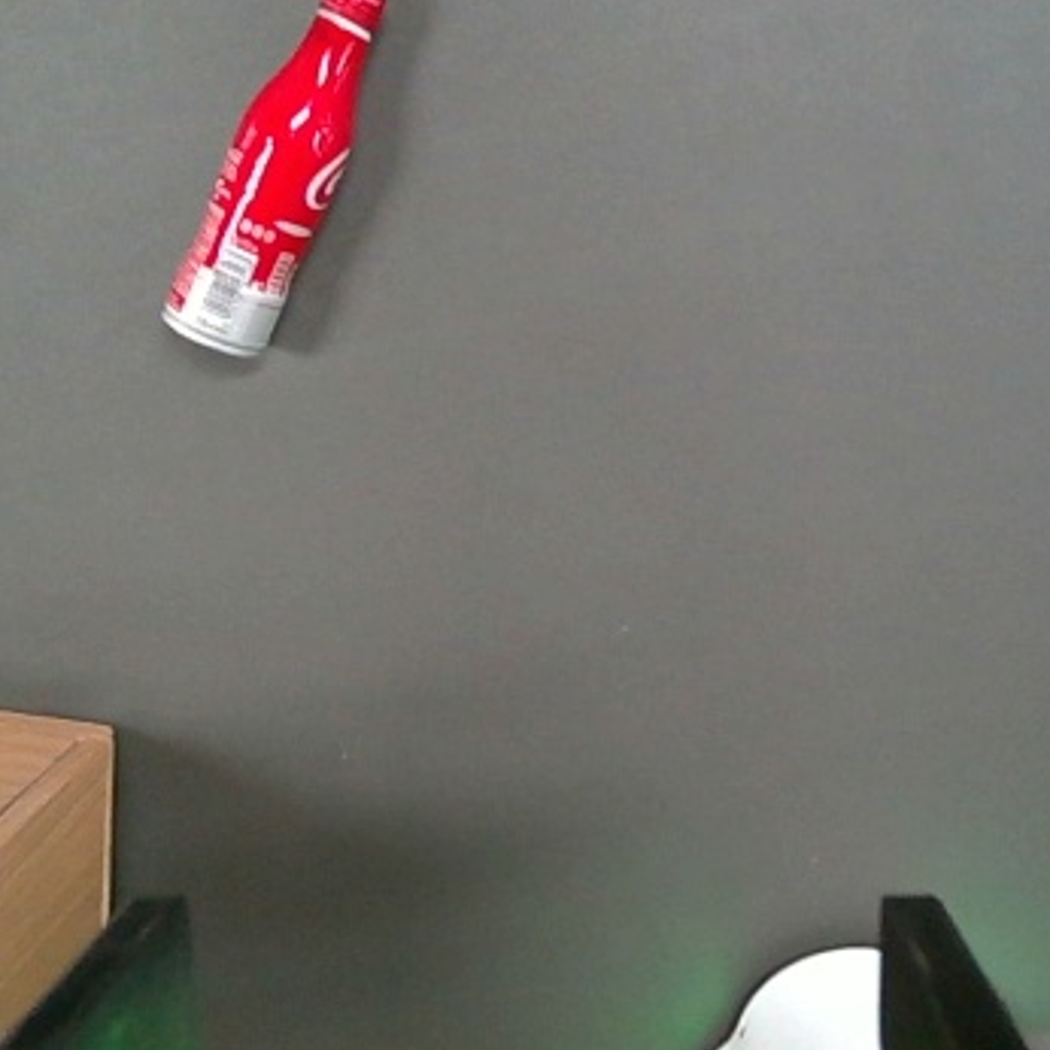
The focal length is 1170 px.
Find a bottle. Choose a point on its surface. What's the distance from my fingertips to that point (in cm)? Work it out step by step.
Where the fingertips would meet: pixel (523, 919), depth ≈ 15.5 cm
Bottle: pixel (283, 168), depth ≈ 55.8 cm
Forward = object depth - fingertip depth = 55.8 - 15.5 = 40.3 cm
Right of the fingertips ≈ -14.0 cm
Down from the fingertips ≈ -22.1 cm
Distance = √(forward² + right² + down²) = √(40.3² + (-14.0)² + (-22.1)²) = 48.0 cm
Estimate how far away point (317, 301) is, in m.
0.616
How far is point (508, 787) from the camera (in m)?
0.685
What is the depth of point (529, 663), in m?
0.665
